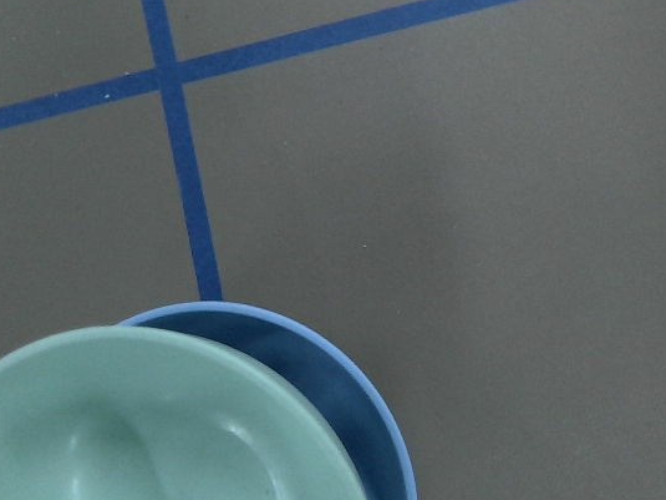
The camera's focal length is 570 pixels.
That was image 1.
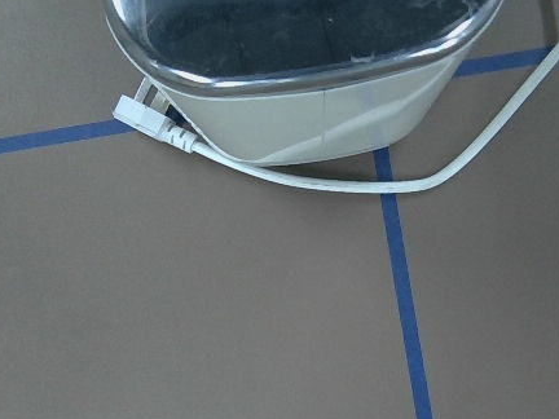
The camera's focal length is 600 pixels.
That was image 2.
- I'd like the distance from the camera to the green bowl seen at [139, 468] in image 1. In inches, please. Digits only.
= 8
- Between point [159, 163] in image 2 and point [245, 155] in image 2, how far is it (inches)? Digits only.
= 3
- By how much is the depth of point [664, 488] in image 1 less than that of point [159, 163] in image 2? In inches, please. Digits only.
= 7
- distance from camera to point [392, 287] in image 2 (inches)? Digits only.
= 15
